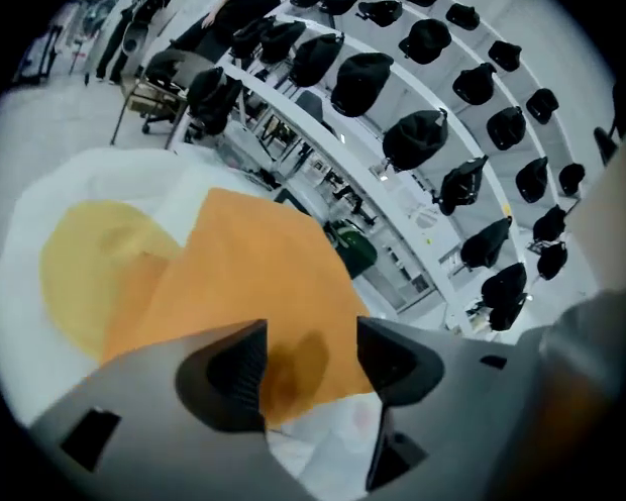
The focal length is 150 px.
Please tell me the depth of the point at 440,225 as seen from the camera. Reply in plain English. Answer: Close to 2.752 meters.
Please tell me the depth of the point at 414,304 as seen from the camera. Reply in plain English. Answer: Close to 1.136 meters.
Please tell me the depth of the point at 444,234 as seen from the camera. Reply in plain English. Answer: Close to 2.643 meters.
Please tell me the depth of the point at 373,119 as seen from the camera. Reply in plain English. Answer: Close to 0.745 meters.
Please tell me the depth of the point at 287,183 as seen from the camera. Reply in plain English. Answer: Close to 0.724 meters.
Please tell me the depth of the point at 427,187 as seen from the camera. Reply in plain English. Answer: Close to 0.829 meters.
